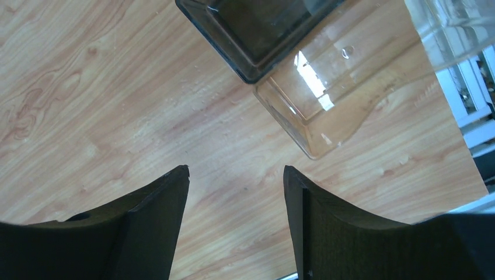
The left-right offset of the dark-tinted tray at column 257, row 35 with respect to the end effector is 0.7 inches to the right.
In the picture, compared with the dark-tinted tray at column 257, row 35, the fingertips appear lower.
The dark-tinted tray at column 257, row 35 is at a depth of 9.1 inches.
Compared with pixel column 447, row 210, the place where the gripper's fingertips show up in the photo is higher.
